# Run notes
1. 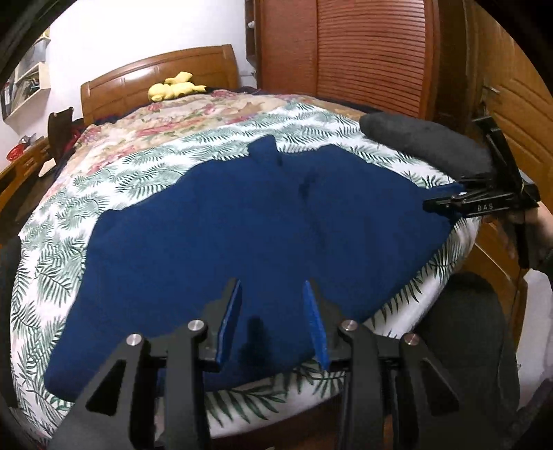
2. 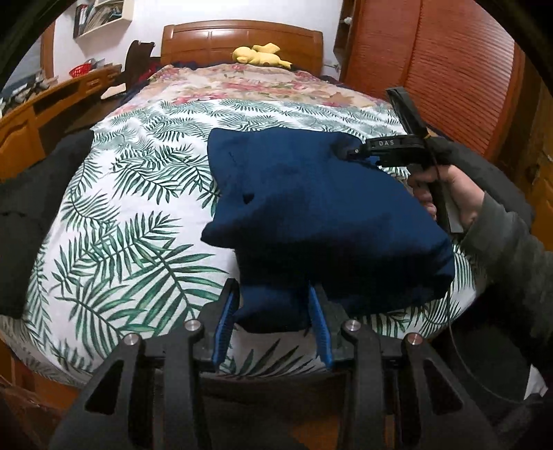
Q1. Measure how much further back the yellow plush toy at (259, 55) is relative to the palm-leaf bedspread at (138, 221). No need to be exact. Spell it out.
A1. One hundred nine centimetres

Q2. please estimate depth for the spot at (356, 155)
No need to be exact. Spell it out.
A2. Twenty-seven centimetres

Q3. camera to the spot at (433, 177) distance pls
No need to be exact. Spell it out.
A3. Twenty-three centimetres

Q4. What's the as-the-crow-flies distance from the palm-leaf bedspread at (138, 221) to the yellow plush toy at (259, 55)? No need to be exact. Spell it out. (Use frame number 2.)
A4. One hundred seventy-six centimetres

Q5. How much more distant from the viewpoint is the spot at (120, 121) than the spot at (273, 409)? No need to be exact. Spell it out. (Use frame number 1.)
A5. Ninety-four centimetres

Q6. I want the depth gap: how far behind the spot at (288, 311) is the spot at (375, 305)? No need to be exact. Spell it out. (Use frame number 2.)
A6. Three centimetres

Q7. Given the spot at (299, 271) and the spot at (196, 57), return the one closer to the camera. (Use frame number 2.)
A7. The spot at (299, 271)

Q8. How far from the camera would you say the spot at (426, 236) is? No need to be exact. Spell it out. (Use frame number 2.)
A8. Thirteen centimetres

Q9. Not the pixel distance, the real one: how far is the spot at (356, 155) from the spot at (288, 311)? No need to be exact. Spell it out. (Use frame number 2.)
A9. Twenty-four centimetres

